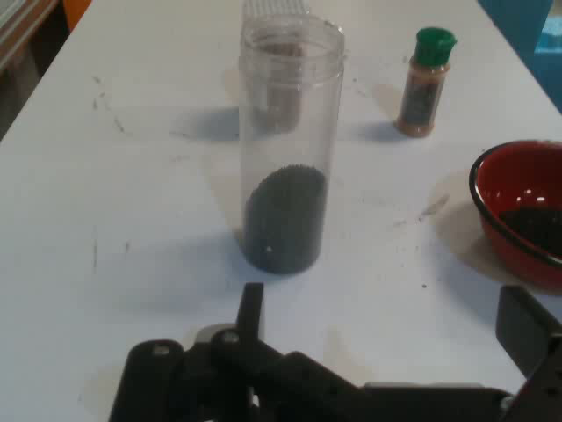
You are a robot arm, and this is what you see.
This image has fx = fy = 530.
Which lies at a shorter distance from the camera: the spot at [479, 85] or the spot at [299, 333]? The spot at [299, 333]
Would the spot at [86, 133] be more than 390 mm from the camera in this shot? Return a boolean. True
Find the distance between the spot at [414, 319] and the camera. Measure in millimetres. 380 mm
How far back from the lens is the spot at [428, 119] (millimetres)? 537 mm
Tell me the distance from the viewpoint to the spot at [255, 268]. Measure in millimetres. 405 mm
Give me the depth of the spot at [544, 76]. Measure in millimetres. 1260 mm
Find the distance between the spot at [255, 268] and the spot at [428, 119]. Measure in millimetres. 253 mm
The spot at [479, 85] and the spot at [299, 333]: distance (millimetres)? 416 mm
